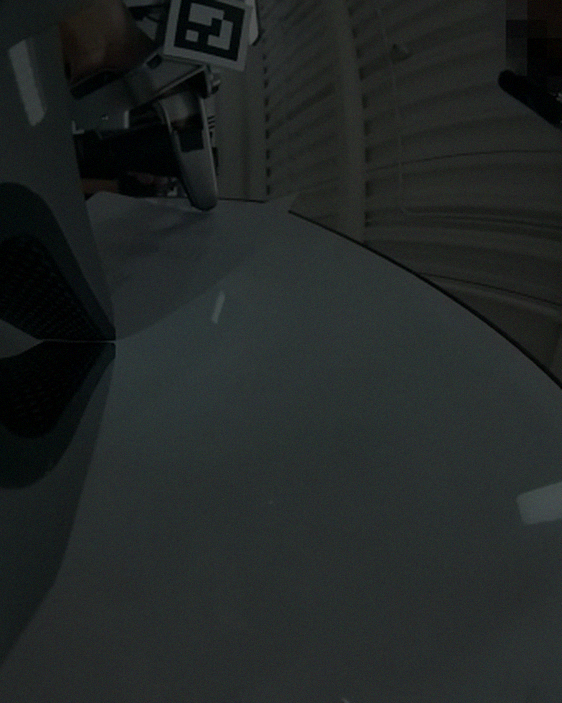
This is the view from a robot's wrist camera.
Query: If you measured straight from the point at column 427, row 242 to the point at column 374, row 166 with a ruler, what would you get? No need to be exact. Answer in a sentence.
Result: The point at column 427, row 242 and the point at column 374, row 166 are 76 cm apart.
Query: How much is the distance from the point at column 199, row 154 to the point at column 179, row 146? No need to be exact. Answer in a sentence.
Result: The real-world distance between the point at column 199, row 154 and the point at column 179, row 146 is approximately 2 cm.
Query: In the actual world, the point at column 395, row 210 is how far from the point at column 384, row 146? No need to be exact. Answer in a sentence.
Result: Measured in 3D, the distance from the point at column 395, row 210 to the point at column 384, row 146 is 52 cm.
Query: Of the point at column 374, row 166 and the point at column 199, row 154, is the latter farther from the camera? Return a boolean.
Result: false
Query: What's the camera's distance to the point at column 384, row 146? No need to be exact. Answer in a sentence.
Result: The depth at the point at column 384, row 146 is 153 cm.
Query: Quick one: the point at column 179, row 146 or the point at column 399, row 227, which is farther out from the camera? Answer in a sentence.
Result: Of the point at column 399, row 227 and the point at column 179, row 146, the one sitting further away is the point at column 399, row 227.
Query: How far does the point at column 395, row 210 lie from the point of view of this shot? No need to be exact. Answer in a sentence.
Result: The distance between the lens and the point at column 395, row 210 is 165 cm.
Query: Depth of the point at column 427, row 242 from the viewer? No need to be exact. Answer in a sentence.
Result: Relative to the camera, the point at column 427, row 242 sits at a depth of 152 cm.
